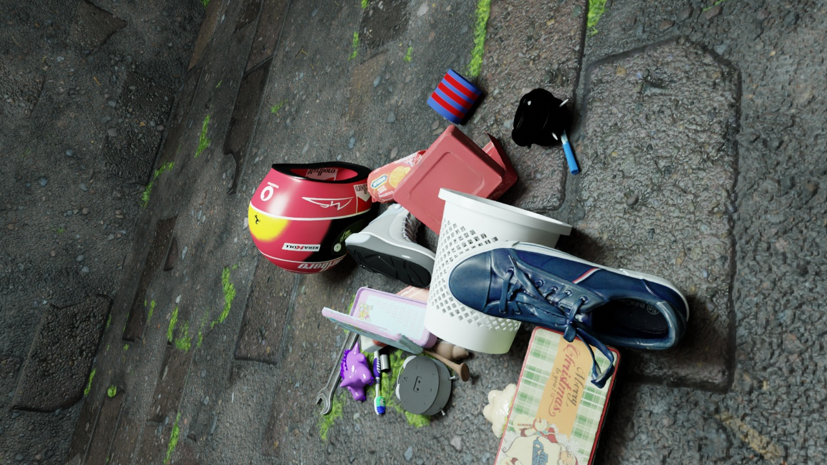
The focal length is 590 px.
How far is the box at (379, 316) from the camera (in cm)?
100.5
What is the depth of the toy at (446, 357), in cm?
95.7
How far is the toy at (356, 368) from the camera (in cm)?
111.6
